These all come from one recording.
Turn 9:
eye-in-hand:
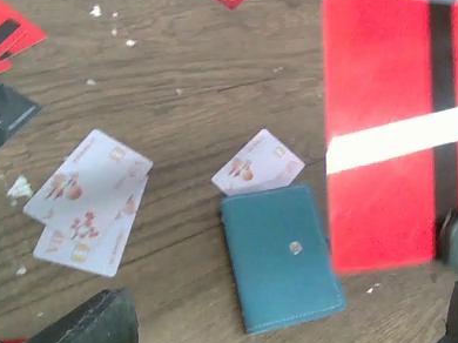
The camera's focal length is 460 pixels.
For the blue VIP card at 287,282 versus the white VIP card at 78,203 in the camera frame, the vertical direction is down.
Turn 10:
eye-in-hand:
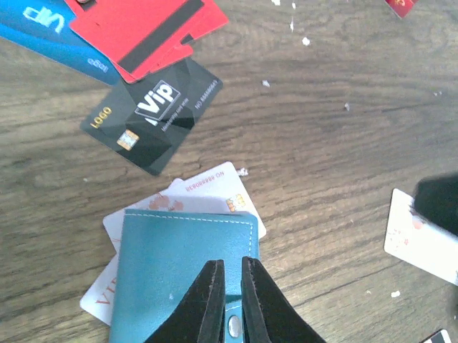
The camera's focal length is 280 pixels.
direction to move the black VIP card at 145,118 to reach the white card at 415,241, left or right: right
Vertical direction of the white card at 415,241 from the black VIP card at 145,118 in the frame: down
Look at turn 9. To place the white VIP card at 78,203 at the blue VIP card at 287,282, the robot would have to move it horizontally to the right in the image.
